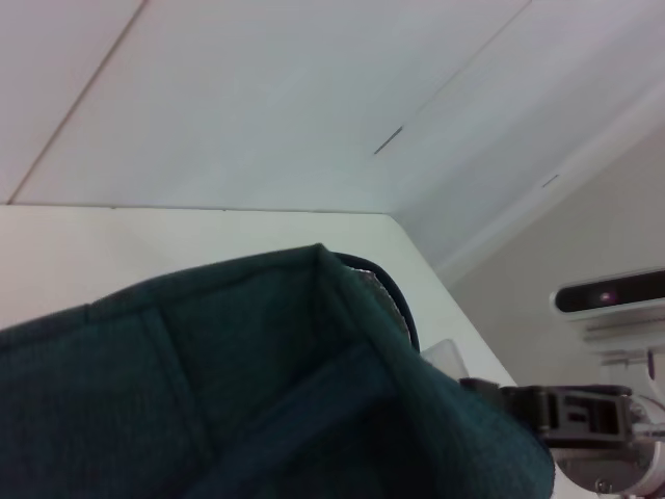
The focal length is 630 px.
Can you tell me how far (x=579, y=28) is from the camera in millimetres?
716

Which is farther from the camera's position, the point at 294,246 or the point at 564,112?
the point at 564,112

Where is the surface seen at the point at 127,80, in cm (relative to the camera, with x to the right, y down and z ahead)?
(-12.2, -10.5, 39.2)

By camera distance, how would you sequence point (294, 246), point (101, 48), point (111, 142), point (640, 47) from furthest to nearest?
point (640, 47), point (294, 246), point (111, 142), point (101, 48)

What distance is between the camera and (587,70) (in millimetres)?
858

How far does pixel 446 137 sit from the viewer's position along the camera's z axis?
0.78 metres

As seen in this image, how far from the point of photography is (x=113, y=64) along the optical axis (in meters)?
0.37

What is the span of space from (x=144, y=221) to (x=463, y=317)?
1.642ft

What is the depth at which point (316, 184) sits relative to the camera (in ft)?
2.25

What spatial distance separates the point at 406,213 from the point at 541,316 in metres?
0.77

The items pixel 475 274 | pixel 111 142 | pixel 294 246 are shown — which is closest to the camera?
pixel 111 142

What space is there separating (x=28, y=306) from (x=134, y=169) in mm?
131

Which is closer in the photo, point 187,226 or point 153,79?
point 153,79

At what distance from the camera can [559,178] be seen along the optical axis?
1.34 metres

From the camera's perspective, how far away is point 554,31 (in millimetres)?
686

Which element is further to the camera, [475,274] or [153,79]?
[475,274]

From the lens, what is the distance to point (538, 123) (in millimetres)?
940

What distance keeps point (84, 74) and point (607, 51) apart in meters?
0.70

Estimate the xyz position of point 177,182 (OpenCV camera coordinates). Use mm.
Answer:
(-123, -58, 526)

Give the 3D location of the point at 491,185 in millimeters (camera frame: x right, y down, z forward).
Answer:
(287, -116, 1100)

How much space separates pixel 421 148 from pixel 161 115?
0.40 meters

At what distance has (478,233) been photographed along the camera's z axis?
4.510 ft

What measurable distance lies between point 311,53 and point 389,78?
122mm
